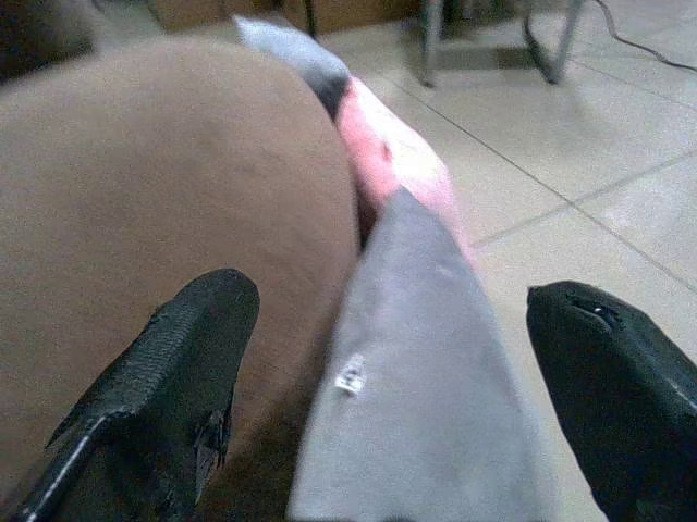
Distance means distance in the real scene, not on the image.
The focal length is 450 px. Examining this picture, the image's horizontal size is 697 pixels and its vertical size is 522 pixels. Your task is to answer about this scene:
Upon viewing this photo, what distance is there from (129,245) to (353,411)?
0.183m

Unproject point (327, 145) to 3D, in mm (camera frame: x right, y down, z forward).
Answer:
(-21, -114, 435)

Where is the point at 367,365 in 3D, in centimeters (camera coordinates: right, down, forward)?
(1.0, 5.9, 25.3)

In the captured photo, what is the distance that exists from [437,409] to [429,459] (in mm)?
27

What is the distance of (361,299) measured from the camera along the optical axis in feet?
0.988

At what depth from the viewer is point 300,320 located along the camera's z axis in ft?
0.944

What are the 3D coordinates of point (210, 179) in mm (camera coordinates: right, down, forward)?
(-104, -62, 337)

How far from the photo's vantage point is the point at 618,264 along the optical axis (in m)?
0.796

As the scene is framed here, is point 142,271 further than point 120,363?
Yes

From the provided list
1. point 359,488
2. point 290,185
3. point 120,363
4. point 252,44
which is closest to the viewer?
point 120,363

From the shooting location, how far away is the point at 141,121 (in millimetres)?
396

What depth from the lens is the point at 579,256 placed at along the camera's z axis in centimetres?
81.5

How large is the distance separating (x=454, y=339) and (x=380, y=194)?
0.191 meters

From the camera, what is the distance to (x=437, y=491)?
215 mm

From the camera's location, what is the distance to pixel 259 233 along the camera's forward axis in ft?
1.022

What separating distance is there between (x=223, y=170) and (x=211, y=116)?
3.43 inches

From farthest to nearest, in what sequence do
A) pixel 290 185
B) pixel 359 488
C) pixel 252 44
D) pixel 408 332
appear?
1. pixel 252 44
2. pixel 290 185
3. pixel 408 332
4. pixel 359 488

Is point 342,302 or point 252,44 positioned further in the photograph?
point 252,44

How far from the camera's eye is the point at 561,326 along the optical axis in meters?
0.086

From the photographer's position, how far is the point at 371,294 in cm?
29.9

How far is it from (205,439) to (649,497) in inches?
2.69

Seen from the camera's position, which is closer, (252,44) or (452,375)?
(452,375)

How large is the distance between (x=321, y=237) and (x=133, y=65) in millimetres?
355
